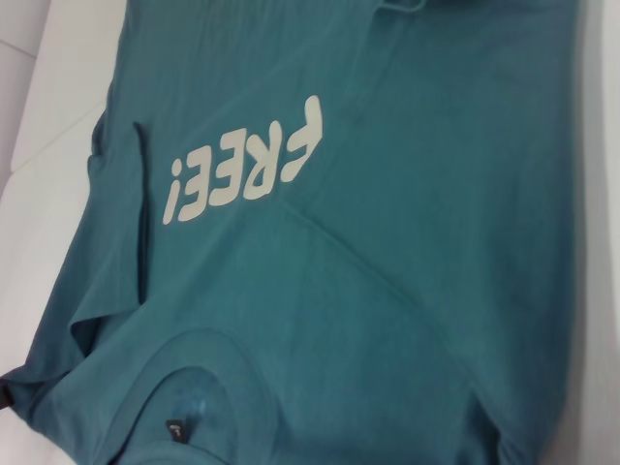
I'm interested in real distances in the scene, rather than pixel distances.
Any idea how far the spot at pixel (161, 175) is from the spot at pixel (80, 250)?
around 5.0 in
Give the 3D distance separating the spot at pixel (285, 291) and the spot at pixel (33, 356).
around 12.4 in
From where this photo was taken, how far away is the spot at pixel (138, 330)?
around 16.6 in
Estimate the camera's range to the spot at pixel (33, 356).
around 20.4 in
The spot at pixel (138, 330) from the spot at pixel (59, 176), distance?
around 13.3 in
How much farther from the camera is the spot at pixel (59, 176) than the spot at pixel (285, 291)?
around 14.4 in
which one is more distant the spot at pixel (161, 175) or the spot at pixel (462, 244)
the spot at pixel (161, 175)
